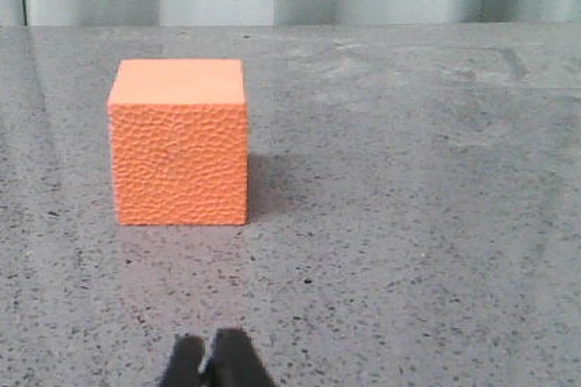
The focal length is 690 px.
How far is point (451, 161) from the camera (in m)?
0.375
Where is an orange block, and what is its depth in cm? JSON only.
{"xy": [178, 140], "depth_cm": 29.5}
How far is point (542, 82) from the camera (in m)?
0.492
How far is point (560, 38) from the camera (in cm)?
58.5
